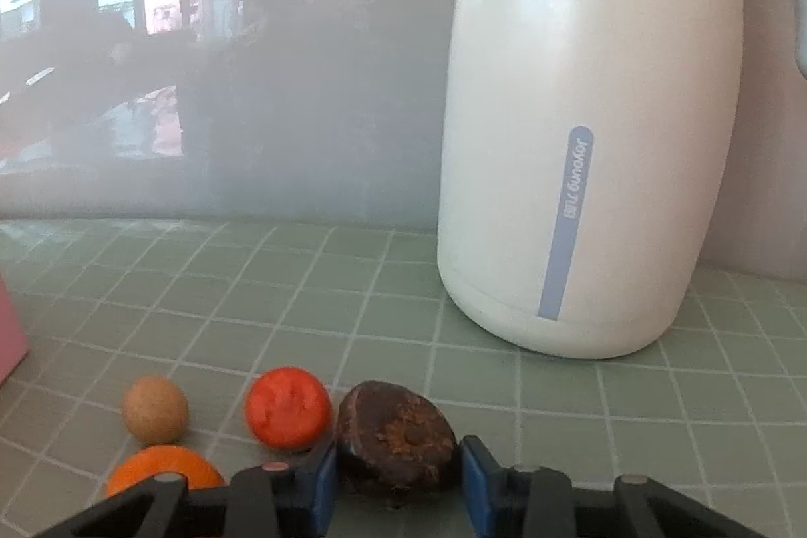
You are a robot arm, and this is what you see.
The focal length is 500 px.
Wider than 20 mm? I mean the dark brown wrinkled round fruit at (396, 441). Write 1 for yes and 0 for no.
1

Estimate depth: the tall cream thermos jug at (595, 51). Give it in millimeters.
about 136 mm

